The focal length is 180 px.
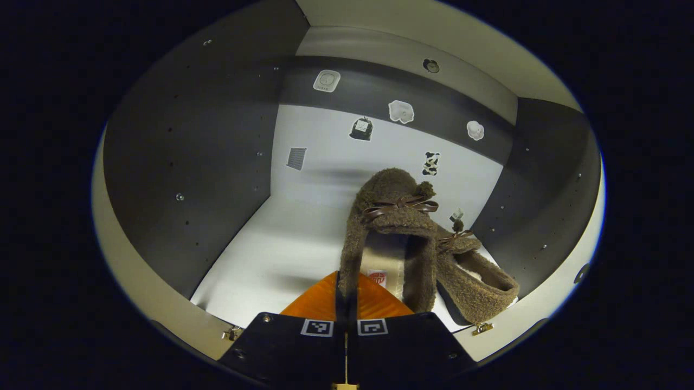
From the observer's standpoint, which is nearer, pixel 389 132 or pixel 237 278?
pixel 237 278

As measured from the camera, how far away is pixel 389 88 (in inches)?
8.71

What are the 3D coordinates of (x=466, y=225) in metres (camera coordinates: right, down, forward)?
(0.304, 0.081, 0.360)

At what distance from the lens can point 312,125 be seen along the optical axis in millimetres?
258

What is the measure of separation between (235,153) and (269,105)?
0.105 meters

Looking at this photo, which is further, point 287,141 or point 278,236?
point 287,141

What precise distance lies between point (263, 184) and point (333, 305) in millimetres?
259

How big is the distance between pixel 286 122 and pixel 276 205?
0.558ft

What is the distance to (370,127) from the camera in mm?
259

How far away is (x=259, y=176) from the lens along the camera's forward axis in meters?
0.255

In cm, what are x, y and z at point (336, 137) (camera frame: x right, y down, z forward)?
(-1.7, -11.3, 26.9)

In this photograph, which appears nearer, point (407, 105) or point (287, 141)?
point (407, 105)

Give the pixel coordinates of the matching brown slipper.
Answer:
(471, 273)

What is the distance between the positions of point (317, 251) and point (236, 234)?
12.3cm

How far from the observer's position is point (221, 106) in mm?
111

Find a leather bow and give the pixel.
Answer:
(400, 205)

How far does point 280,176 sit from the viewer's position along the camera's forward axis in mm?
305

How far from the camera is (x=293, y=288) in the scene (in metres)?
0.155

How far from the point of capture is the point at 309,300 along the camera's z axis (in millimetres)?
87
